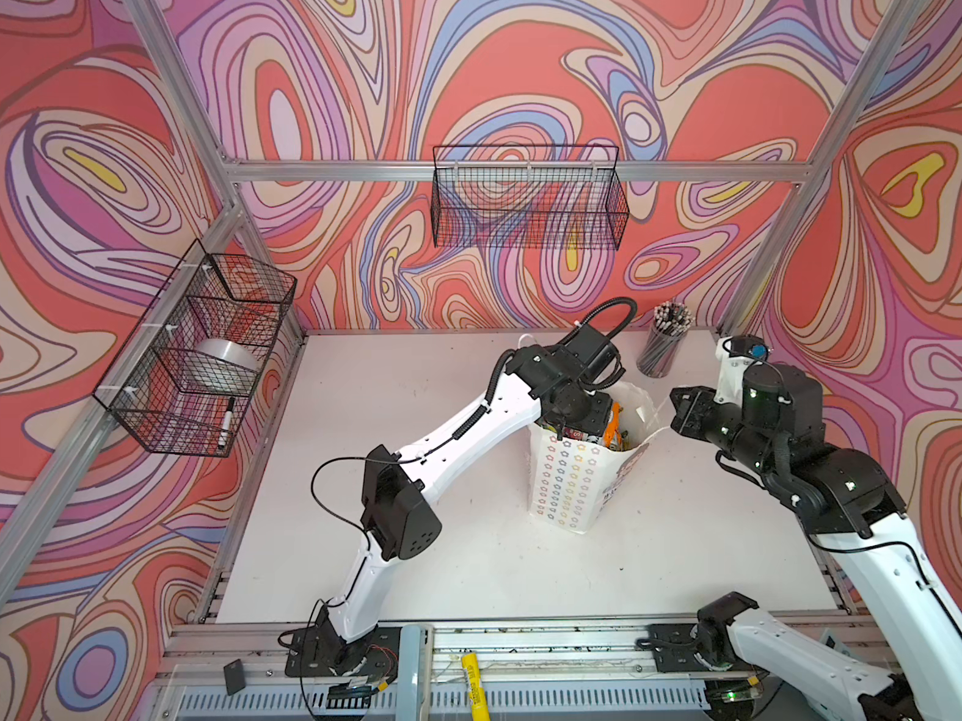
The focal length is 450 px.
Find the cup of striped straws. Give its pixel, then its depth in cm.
(673, 320), 101.6 cm
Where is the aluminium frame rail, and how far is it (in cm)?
(440, 170), 90.1 cm
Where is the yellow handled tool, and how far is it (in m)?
(470, 660), 0.719 m
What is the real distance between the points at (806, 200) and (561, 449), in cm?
79.0
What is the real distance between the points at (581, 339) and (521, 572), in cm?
48.1
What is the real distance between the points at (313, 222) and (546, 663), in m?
1.008
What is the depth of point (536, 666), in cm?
73.6
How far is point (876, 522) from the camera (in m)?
0.410
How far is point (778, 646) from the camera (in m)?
0.573
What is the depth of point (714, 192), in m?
0.989
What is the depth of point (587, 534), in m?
0.874
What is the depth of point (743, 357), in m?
0.563
